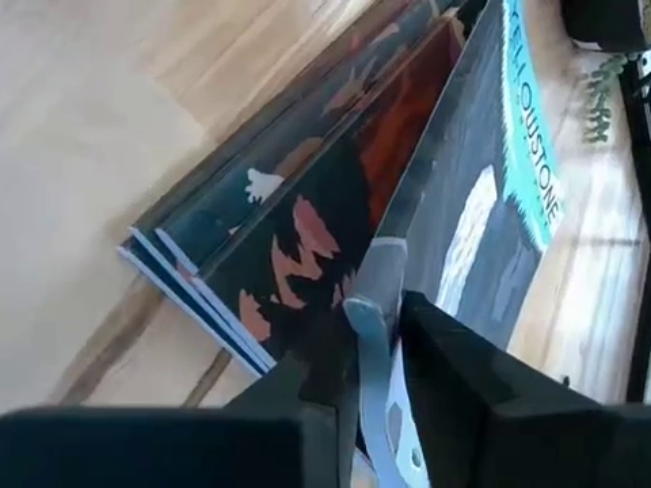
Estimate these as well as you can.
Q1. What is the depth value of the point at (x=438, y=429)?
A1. 7.9 cm

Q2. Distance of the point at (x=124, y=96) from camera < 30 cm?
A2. yes

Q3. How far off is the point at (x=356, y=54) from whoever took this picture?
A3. 16.3 cm

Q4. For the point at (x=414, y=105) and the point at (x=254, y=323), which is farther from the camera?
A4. the point at (x=414, y=105)

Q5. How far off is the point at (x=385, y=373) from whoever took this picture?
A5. 9.4 cm

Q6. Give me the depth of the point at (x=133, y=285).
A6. 12.7 cm

